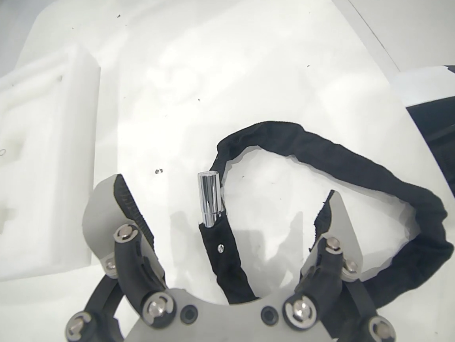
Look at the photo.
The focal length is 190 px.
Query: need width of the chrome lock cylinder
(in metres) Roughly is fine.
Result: 0.02 m
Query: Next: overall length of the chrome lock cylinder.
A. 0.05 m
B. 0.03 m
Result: A. 0.05 m
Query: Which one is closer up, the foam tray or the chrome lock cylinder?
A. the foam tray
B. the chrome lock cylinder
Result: B. the chrome lock cylinder
